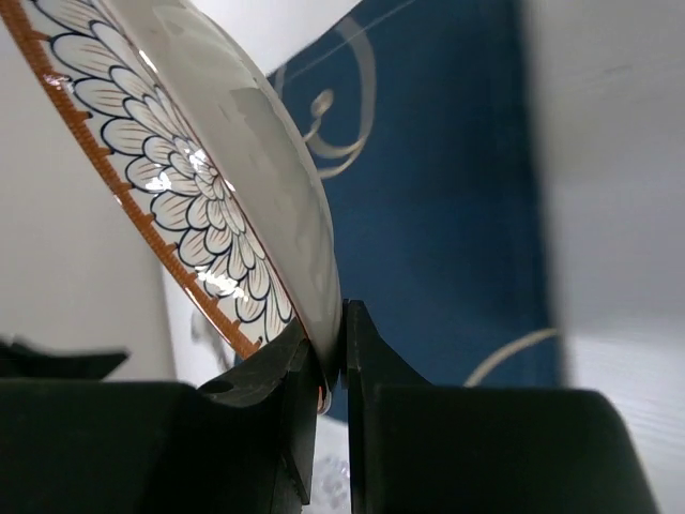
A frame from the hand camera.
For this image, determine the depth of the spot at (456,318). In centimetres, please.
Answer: 29.9 cm
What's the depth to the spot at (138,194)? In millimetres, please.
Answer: 211 mm
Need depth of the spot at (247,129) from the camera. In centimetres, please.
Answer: 8.8 cm
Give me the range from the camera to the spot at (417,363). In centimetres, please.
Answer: 33.3 cm
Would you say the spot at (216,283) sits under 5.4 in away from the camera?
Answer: no
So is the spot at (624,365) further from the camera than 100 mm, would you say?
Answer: yes
